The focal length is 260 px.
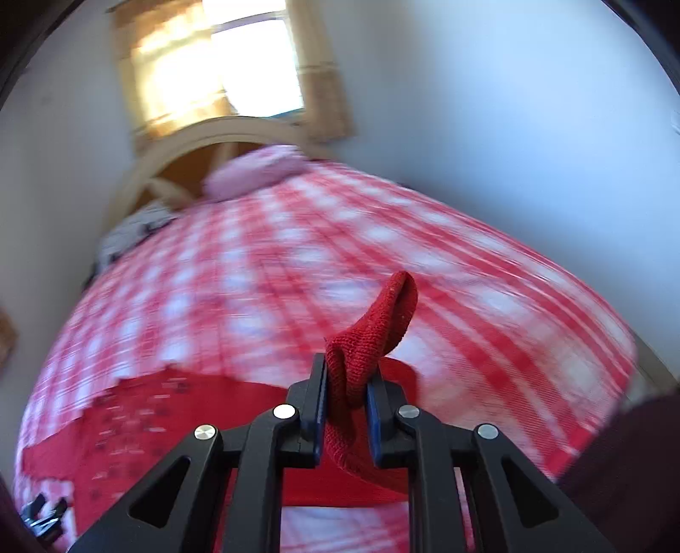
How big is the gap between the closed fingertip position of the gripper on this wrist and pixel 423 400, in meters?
0.188

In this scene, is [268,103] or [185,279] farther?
[268,103]

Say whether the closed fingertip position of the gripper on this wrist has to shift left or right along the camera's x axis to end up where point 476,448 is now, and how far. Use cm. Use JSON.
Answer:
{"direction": "right", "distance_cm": 3.6}

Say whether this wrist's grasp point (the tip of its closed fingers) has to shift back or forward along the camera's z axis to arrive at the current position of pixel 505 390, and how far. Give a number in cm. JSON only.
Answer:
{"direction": "forward", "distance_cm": 12.4}

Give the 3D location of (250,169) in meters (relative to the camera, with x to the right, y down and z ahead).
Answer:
(-0.496, -0.663, 1.225)

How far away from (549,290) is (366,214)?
1.691ft

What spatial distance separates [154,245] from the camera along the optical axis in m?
1.017

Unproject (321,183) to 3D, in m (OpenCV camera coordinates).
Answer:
(-0.095, -0.480, 1.079)

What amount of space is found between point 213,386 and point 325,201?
724 millimetres

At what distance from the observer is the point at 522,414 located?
8.80 inches

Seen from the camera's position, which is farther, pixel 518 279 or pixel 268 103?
pixel 268 103

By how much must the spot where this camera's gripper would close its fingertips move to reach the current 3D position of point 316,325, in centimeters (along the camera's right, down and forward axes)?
(-4.3, 1.4, 28.3)

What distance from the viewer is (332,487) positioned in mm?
209

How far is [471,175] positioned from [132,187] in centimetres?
224.0

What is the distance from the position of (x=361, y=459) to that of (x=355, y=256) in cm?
47.8

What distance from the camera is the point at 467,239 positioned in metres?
0.539

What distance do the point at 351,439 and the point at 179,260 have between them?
89.6cm

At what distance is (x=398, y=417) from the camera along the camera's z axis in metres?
0.072

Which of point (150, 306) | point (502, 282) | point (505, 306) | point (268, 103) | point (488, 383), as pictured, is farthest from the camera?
point (268, 103)

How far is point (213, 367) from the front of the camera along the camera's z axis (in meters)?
0.374

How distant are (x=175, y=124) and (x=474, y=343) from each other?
197.9 cm

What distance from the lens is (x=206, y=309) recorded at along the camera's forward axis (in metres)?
0.508

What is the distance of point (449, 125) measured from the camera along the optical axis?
1.256 m

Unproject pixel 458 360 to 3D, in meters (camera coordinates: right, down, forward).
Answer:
(0.146, 0.085, 0.299)

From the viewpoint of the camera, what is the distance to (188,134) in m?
1.257

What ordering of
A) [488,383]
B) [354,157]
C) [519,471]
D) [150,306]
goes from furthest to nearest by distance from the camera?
1. [354,157]
2. [150,306]
3. [488,383]
4. [519,471]
